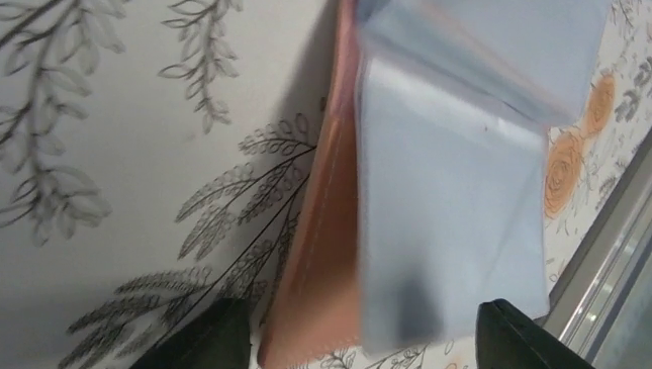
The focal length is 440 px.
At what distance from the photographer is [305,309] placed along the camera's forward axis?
0.107 m

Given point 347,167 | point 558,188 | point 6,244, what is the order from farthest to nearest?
point 558,188
point 347,167
point 6,244

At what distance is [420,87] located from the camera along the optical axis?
4.10 inches

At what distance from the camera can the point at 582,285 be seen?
0.237m

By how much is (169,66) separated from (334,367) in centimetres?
9.3

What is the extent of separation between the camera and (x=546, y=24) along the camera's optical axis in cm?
12.0

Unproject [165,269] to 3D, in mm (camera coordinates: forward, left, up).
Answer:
(87, 31, -16)

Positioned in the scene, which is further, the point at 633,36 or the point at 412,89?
the point at 633,36

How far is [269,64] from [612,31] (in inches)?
6.63

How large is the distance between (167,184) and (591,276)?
0.810 ft

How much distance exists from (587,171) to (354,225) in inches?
6.09

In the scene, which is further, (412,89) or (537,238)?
(537,238)

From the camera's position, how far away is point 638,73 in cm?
20.9

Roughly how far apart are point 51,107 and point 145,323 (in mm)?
44

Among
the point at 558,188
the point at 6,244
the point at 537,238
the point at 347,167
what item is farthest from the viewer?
the point at 558,188

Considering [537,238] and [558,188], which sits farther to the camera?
[558,188]

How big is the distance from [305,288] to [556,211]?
0.462 feet

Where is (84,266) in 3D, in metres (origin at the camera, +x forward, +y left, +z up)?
(0.078, 0.041, -0.014)

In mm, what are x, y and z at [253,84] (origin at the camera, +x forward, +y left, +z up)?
(87, 14, 20)

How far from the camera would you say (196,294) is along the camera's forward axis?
0.306 ft

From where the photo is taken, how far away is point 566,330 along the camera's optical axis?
0.238m

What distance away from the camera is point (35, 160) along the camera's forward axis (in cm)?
6.9

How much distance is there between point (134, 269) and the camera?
0.084 metres
